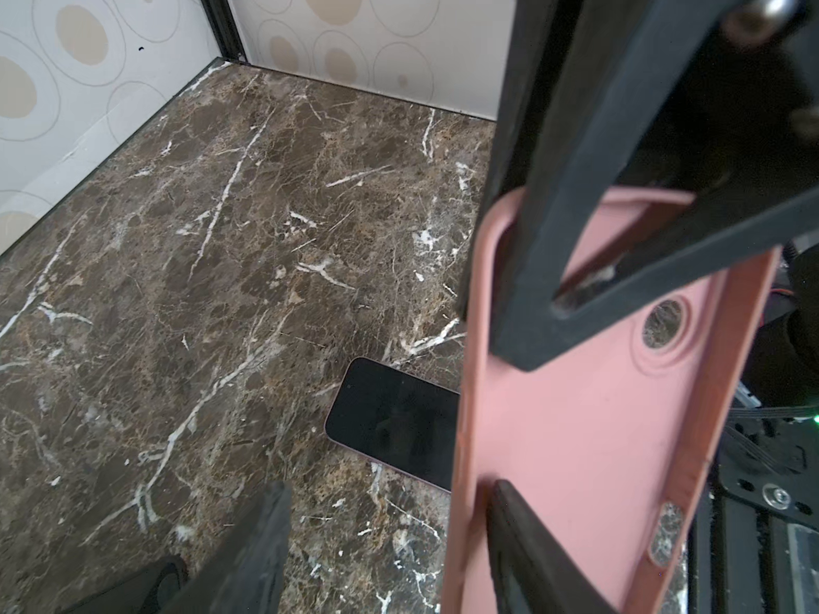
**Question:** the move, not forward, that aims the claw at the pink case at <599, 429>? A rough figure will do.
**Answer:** 61mm to the right; 12mm up

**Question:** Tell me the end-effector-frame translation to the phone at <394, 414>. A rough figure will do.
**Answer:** 8mm to the right; 121mm down; 159mm forward

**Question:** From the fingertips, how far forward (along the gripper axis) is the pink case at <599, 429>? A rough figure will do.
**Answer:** 12mm

